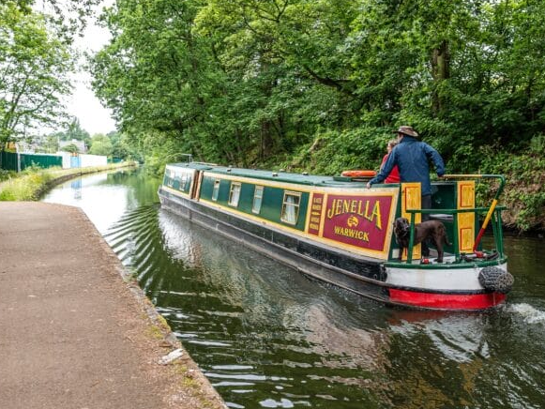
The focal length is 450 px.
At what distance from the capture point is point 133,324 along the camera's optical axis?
14.3 feet

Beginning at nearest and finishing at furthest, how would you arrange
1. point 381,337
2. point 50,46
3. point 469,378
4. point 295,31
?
point 469,378
point 381,337
point 295,31
point 50,46

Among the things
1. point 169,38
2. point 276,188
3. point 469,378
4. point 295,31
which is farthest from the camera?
point 169,38

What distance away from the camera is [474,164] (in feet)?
37.7

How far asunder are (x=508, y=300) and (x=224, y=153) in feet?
62.0

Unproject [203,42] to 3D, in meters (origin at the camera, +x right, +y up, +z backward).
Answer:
(-3.10, 7.46, -20.63)

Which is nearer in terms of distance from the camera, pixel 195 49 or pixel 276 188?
pixel 276 188

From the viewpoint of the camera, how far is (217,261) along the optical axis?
925 cm

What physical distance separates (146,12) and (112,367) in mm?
19399

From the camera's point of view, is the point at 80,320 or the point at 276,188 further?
the point at 276,188

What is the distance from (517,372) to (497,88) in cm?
1006

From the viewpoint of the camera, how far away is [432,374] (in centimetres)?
417

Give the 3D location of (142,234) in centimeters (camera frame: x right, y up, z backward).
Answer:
(-332, -72, -1222)

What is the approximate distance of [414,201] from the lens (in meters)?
5.84

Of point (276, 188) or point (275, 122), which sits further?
point (275, 122)

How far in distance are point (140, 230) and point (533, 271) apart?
9.71 m

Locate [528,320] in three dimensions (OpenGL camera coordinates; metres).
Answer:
(3.00, -1.35, -5.10)

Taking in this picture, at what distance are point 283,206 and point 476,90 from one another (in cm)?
750

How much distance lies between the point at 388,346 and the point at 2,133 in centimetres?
2430

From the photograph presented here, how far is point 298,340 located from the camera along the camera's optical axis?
202 inches

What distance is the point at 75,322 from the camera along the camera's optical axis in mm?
4420

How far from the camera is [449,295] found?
18.4ft

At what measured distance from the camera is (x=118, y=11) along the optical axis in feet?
69.2
